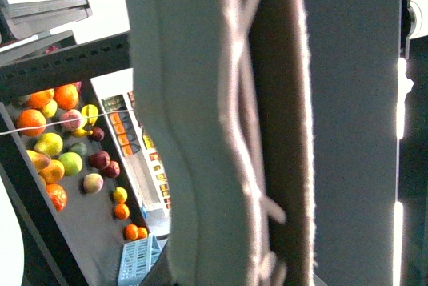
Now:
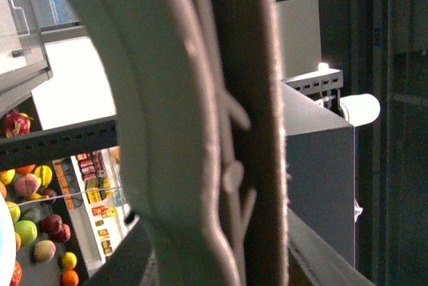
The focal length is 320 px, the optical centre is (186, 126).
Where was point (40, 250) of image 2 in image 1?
[88, 182]
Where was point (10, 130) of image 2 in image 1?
hidden
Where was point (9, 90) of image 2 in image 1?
[37, 18]
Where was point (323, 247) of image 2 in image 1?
on the gripper
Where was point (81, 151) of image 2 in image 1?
[98, 68]
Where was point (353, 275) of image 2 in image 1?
on the gripper
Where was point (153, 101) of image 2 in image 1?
moved
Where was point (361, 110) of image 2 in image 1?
out of view
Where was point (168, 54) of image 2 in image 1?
moved
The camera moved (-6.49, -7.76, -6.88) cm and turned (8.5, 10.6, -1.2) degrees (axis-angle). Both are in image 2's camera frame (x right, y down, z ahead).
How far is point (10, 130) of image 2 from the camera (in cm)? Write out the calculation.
In image 1: hidden, so can't triangulate
Depth: about 110.5 cm
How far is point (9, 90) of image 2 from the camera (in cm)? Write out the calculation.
In image 1: (37, 18)
Lens distortion: small
Without the rotation = (37, 18) rotated by (-8.5, -10.6, 1.2) degrees = (-32, 56)
Shift in x = -32 - 9 = -41 px
Pixels from centre = -32 - 186 = -218 px
Depth = (focal length * move right - pixels from centre * move ahead) / shift = (320 * (-6.49) - (-218) * (-6.88)) / (-41) = (-2076.8 - 1499.84) / (-41) = -3576.64 / (-41) = 87.2 cm
